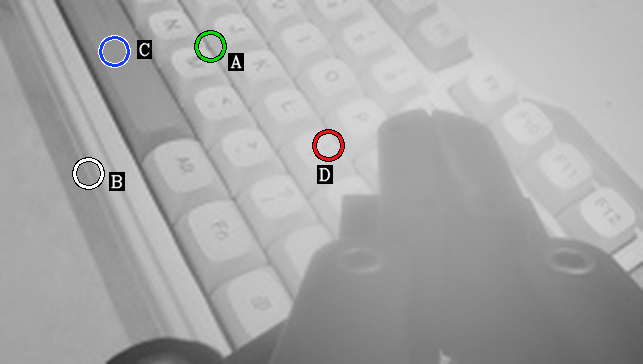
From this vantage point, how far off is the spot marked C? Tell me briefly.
Depth: 20.0 centimeters.

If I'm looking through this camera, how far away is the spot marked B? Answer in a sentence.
Its depth is about 19.1 centimeters.

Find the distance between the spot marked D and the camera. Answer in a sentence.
It's about 18.7 centimeters away.

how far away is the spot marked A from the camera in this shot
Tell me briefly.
Estimated at 21.1 centimeters.

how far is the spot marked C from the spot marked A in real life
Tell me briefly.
About 3.0 centimeters, straight-line.

